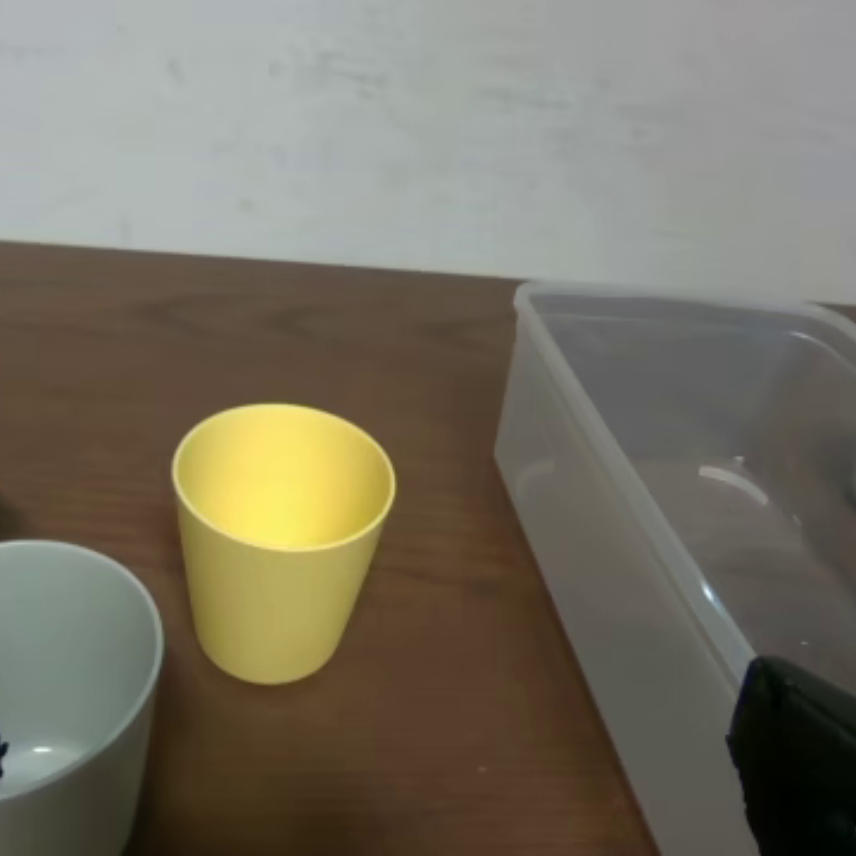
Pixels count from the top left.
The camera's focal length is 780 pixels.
(1) Left or right: which way must the jaws travel to line up with the yellow cup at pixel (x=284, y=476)?
Solution: That's left.
(2) If the gripper moves 10 centimeters in the direction it points, is it still short of the yellow cup, or not? Return a boolean.
Solution: True
(3) I need to know whether the container at pixel (x=681, y=429) is less than 80 centimeters from the hand's fingertips. Return a boolean.
Solution: True
